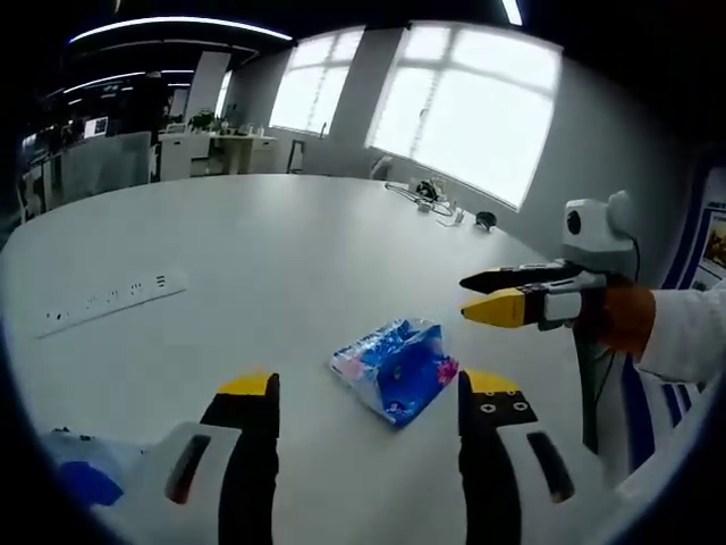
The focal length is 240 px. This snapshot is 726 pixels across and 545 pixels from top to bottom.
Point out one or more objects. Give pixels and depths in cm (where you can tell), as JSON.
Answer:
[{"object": "white power strip", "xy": [108, 301]}, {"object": "blue plastic tissue pack", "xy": [394, 367], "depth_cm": 22.6}, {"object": "white table", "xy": [250, 261], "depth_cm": 34.6}]

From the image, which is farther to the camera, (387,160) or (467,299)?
(387,160)

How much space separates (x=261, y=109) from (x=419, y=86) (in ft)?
10.820

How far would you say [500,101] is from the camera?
148.2cm

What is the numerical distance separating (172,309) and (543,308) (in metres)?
0.374

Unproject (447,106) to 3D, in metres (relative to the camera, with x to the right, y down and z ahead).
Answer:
(0.746, -1.563, 1.811)

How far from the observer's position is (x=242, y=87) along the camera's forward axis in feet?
12.732

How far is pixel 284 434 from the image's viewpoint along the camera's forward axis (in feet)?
0.513

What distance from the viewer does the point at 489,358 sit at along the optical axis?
1.028 feet

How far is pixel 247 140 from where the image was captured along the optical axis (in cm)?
253.0

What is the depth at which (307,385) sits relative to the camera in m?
0.209

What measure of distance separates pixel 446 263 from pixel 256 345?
0.476m

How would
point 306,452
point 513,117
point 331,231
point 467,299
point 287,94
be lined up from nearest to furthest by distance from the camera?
point 306,452
point 467,299
point 331,231
point 513,117
point 287,94

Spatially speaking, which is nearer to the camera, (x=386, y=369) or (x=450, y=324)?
(x=386, y=369)

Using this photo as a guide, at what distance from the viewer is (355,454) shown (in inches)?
6.27

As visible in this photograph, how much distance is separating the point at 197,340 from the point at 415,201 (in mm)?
1136

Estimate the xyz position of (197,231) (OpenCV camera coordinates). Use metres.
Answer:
(-0.330, -0.074, 0.370)

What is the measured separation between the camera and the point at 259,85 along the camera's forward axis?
346.5 cm
